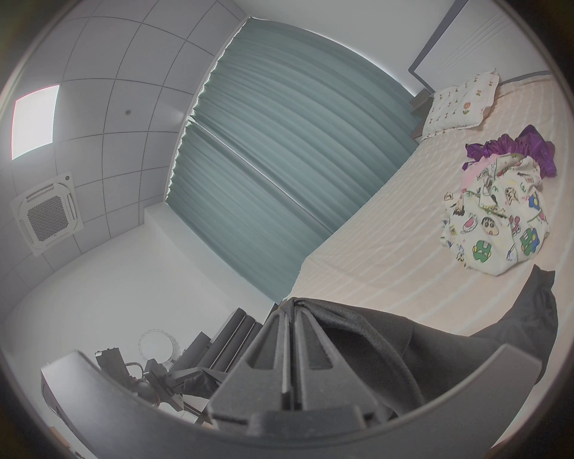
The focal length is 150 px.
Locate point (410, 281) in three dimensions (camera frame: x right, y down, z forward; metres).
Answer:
(0.354, 0.149, 0.358)

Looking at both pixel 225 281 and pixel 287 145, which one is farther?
pixel 225 281

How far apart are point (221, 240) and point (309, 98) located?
7.396ft

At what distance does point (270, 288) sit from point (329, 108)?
2591mm

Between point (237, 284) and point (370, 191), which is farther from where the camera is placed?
point (237, 284)

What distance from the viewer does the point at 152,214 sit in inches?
86.63

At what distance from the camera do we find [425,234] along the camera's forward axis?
41.4cm

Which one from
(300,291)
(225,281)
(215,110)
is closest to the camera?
(300,291)

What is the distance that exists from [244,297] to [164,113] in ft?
9.525

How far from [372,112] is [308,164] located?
852 mm

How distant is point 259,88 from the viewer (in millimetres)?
1343

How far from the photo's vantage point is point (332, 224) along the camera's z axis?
171.8 cm

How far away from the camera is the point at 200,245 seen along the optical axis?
2.463 meters

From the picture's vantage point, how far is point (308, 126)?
138.7cm

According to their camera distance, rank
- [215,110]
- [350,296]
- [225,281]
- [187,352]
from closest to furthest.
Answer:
[350,296] → [187,352] → [215,110] → [225,281]

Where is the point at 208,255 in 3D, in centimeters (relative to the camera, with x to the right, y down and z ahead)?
(-132.4, 44.5, 243.5)

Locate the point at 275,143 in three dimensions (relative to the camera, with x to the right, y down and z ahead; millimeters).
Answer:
(-119, -937, 1555)

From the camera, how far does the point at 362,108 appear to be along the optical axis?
1.171 metres

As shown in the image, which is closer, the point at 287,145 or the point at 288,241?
the point at 287,145

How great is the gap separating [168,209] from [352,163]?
3103mm

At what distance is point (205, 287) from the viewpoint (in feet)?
7.368

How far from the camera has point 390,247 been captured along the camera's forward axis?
1.806 feet

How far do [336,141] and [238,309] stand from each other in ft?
8.368
